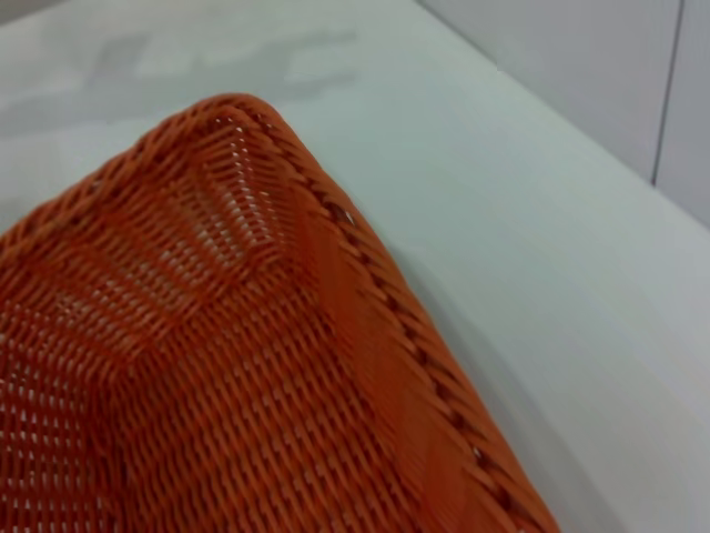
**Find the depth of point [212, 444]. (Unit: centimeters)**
33.6 cm.

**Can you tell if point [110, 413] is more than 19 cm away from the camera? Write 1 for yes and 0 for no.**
1

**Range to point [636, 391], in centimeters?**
31.8 cm.

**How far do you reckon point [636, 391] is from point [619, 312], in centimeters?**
4.5 cm.

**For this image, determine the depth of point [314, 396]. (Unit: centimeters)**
34.6 cm.

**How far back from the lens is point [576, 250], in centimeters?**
37.8 cm.

